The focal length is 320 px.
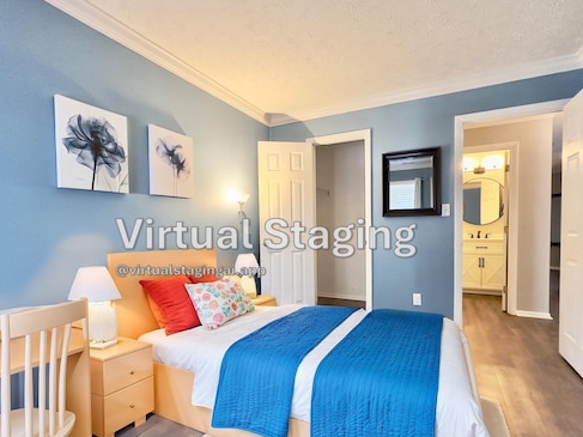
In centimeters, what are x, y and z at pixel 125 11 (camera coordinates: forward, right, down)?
(224, -110, -136)

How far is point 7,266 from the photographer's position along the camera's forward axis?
1.74 metres

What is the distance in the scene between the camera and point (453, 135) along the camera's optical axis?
3.39 metres

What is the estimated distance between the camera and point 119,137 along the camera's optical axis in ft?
7.70

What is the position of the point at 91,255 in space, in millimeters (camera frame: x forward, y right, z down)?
(2167, -1338, 255)

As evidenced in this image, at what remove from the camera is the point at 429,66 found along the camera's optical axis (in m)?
3.03

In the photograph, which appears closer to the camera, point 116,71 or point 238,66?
point 116,71

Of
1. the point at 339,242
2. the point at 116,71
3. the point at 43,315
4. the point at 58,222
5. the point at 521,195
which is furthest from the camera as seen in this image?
the point at 339,242

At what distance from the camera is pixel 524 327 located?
3.72m

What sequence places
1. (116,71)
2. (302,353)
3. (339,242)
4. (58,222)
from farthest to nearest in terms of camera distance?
(339,242) → (116,71) → (58,222) → (302,353)

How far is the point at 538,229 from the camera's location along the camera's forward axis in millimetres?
4278

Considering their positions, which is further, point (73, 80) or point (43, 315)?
point (73, 80)

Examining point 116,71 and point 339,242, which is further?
point 339,242

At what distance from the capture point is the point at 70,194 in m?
2.07

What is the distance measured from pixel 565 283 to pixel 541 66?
1.95 meters

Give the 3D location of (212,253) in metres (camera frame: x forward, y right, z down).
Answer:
(3.18, -0.78, 0.35)

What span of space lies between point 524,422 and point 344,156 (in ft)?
14.4

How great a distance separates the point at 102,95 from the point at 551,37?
11.1 ft

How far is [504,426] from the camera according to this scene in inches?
72.6

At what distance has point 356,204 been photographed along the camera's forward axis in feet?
18.1

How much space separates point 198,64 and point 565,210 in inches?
137

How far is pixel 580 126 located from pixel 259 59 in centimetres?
264

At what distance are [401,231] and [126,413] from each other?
2963 millimetres
